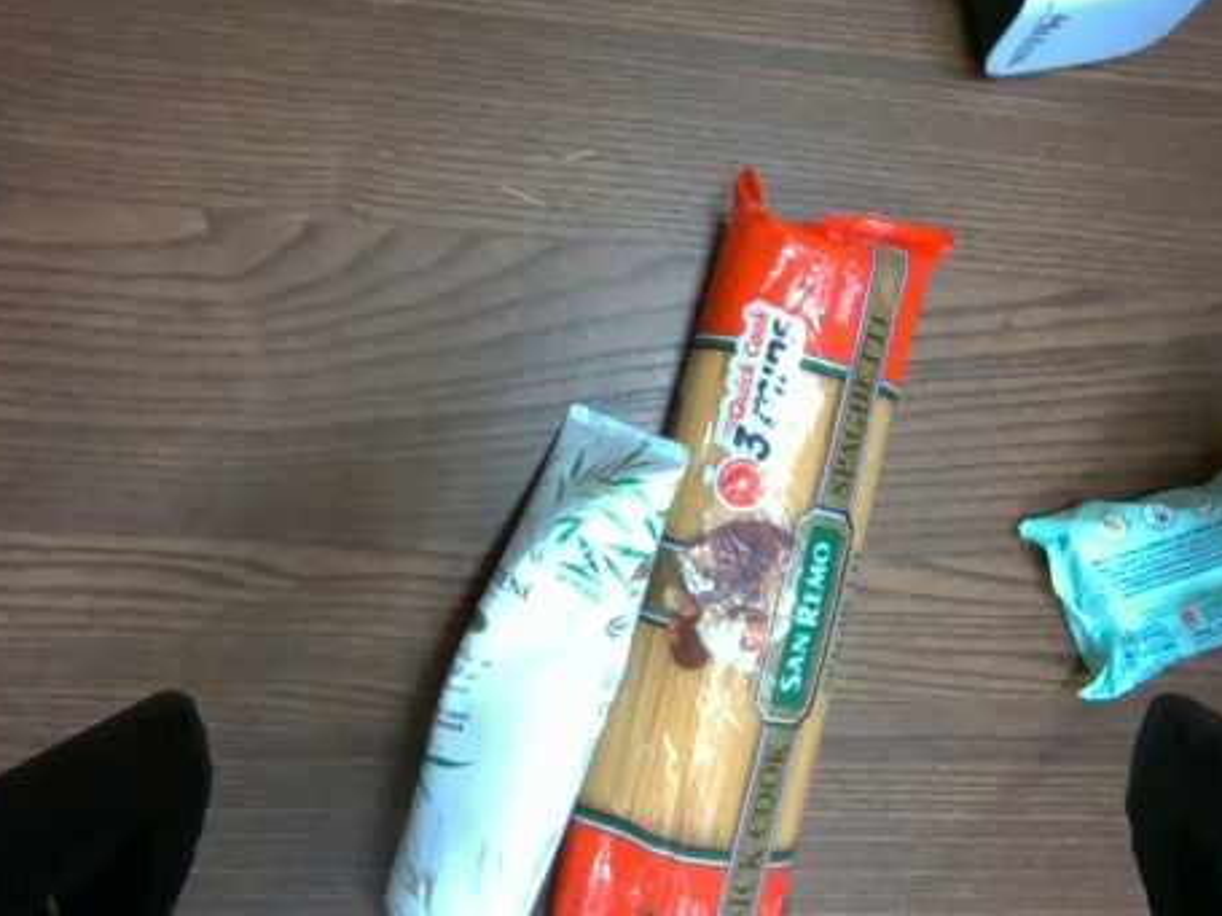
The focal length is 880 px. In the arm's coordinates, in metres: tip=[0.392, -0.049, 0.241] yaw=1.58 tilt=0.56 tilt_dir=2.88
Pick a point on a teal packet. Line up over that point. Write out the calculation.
Teal packet: pixel (1156, 562)
Going straight down, the gripper lands at: (553, 582)
Offset right in the image ≈ 0.244 m
Offset up in the image ≈ 0.005 m
Image right, in the arm's axes = (cos(yaw), sin(yaw)) = (cos(1.58), sin(1.58)) = (-0.009, 1.000)
Image up, in the arm's axes = (-sin(yaw), cos(yaw)) = (-1.000, -0.009)
Move = offset right × image right + offset up × image up = 0.244 × (-0.009, 1.000) + 0.005 × (-1.000, -0.009) = (-0.007, 0.244) m
New position = tip + move = (0.392, -0.049) + (-0.007, 0.244) = (0.385, 0.195) m
Length of the move = √((-0.007)² + 0.244²) = 0.244 m
Lined up before moving (within 0.02 m)? 0.244 ≥ 0.02, so no
